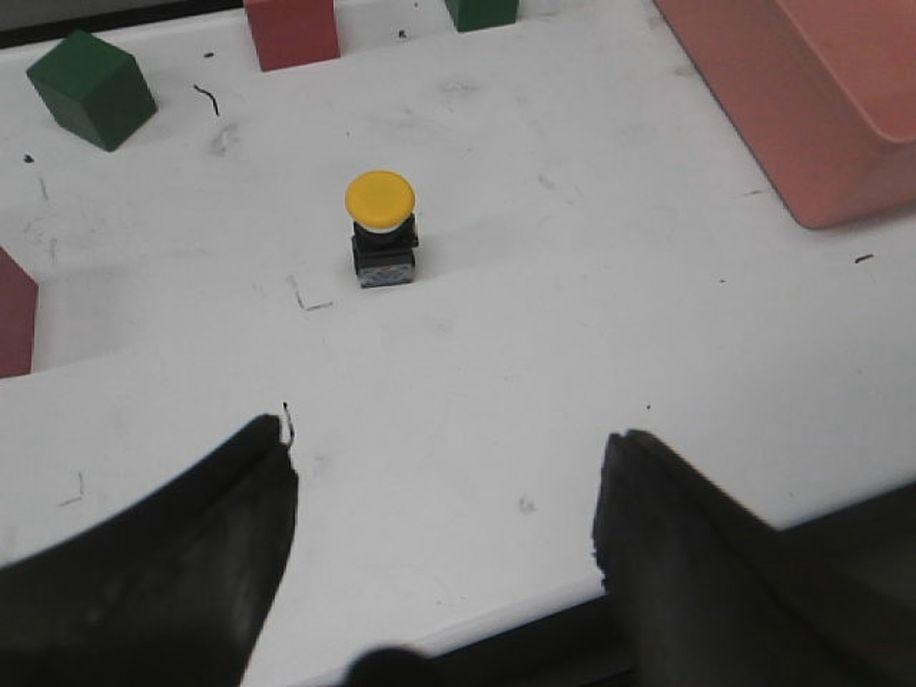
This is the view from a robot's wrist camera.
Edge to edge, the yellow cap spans 37 millimeters.
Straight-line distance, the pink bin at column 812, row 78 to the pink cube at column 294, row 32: 341 millimeters.
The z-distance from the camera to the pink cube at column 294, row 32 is 496 millimeters.
